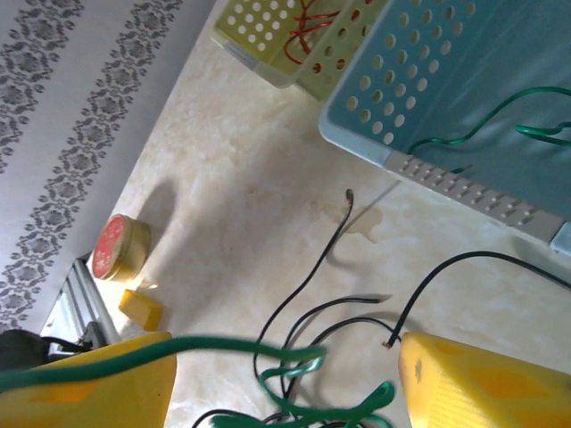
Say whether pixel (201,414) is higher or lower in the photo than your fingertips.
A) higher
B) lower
B
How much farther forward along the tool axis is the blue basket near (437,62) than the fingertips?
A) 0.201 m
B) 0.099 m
A
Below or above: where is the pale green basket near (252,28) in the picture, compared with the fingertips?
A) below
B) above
B
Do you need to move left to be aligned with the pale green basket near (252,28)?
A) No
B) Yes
B
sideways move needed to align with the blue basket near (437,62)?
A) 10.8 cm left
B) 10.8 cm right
B
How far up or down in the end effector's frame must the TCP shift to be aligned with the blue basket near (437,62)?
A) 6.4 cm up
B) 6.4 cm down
A
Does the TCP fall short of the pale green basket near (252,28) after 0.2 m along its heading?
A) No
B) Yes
B
